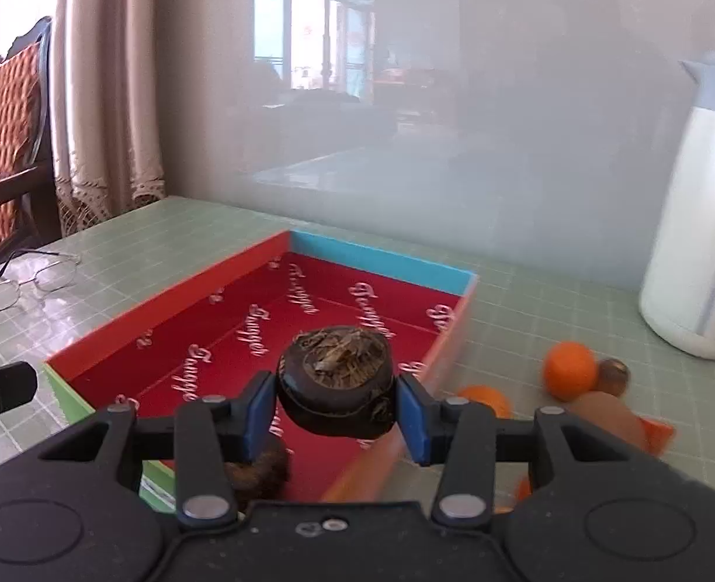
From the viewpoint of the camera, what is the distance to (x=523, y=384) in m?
0.282

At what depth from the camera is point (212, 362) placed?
287 mm

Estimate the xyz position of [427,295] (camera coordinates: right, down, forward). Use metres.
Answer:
(0.053, 0.004, 0.326)

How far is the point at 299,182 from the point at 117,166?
33.8 cm

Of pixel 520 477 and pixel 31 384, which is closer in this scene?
pixel 31 384

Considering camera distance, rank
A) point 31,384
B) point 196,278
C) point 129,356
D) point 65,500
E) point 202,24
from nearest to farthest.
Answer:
point 65,500
point 31,384
point 129,356
point 196,278
point 202,24

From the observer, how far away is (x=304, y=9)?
487 mm

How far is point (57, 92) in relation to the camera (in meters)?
0.543

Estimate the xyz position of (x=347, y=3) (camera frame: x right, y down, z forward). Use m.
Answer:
(-0.008, -0.357, 0.458)

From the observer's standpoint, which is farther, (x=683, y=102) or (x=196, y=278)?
(x=683, y=102)

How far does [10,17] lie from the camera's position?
40.29 inches

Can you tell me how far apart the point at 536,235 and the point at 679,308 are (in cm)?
19.7

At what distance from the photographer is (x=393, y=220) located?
1.799 feet

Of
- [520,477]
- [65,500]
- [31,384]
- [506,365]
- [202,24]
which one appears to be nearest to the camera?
[65,500]

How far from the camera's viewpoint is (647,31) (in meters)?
0.316

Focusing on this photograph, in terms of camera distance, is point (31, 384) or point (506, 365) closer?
point (31, 384)

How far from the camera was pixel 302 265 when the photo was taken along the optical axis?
37.1cm

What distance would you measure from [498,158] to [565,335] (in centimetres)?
21.9

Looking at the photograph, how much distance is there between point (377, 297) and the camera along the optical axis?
347 millimetres

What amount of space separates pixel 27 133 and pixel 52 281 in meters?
0.533

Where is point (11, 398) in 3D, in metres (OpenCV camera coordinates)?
(-0.139, 0.045, 0.131)

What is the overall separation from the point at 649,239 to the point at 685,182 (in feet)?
0.415

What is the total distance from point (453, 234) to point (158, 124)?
0.552 metres
